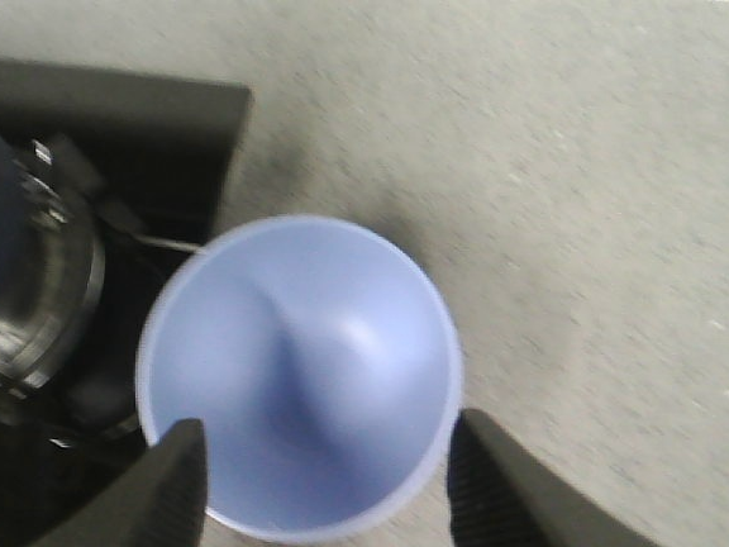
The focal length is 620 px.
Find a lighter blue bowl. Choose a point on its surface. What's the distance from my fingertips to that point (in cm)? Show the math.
Where the fingertips would meet: pixel (336, 459), depth ≈ 11.7 cm
Lighter blue bowl: pixel (300, 336), depth ≈ 35.4 cm
Forward = object depth - fingertip depth = 35.4 - 11.7 = 23.7 cm
Right of the fingertips ≈ -1.9 cm
Down from the fingertips ≈ -0.6 cm
Straight-line distance = sqrt(forward^2 + right^2 + down^2) = sqrt(23.7^2 + (-1.9)^2 + (-0.6)^2) = 23.8 cm
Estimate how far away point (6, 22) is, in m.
0.486
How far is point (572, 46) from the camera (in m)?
0.412
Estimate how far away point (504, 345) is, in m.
0.349
